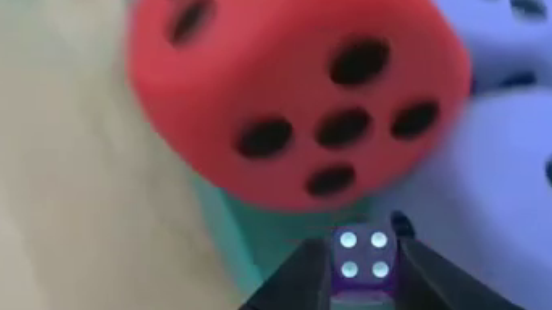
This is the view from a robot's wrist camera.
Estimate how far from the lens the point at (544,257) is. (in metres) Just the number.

0.148

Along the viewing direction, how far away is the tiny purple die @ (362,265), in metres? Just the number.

0.098

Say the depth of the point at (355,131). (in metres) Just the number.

0.151

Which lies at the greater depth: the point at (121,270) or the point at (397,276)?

point at (121,270)

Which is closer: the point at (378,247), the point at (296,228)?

point at (378,247)

